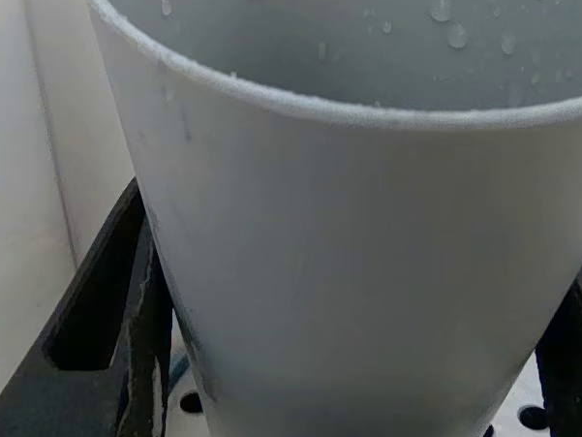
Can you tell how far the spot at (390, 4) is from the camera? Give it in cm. about 11.7 cm
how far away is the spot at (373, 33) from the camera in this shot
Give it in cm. about 12.1 cm
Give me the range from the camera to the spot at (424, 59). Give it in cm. about 12.1 cm
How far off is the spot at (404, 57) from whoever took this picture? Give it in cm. about 12.3 cm
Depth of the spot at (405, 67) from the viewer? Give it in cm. about 12.4 cm
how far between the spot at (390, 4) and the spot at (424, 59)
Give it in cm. about 1.2 cm
